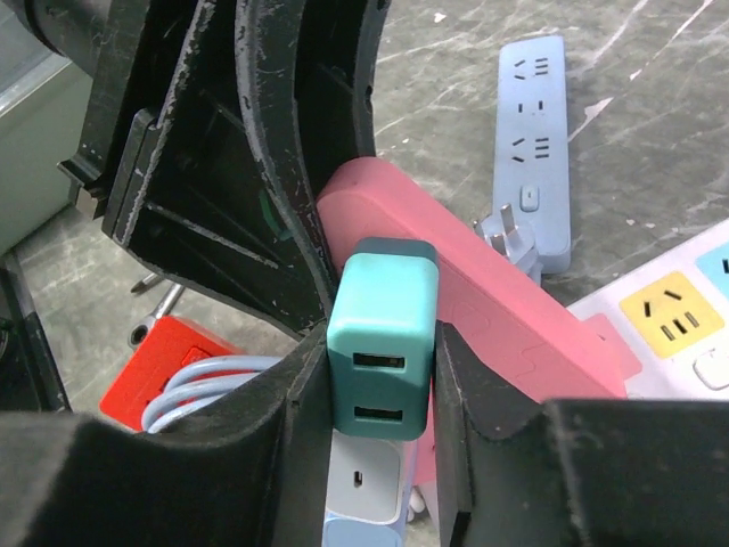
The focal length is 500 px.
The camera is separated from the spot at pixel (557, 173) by 0.28 meters.
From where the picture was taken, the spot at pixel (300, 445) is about 0.09 meters away.
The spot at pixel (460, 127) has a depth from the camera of 0.36 meters.
